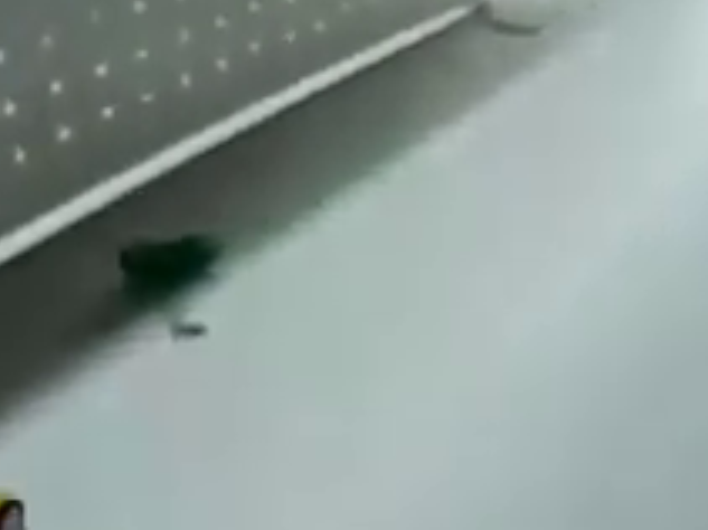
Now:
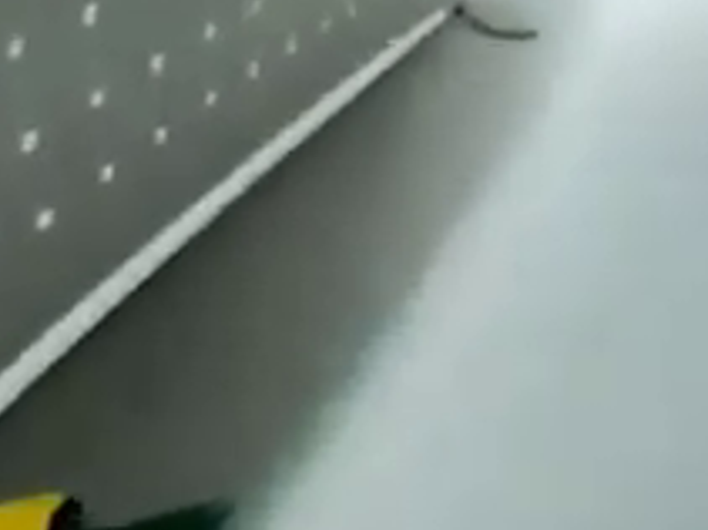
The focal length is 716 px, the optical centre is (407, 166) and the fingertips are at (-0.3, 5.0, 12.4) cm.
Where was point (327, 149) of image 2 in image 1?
[311, 114]
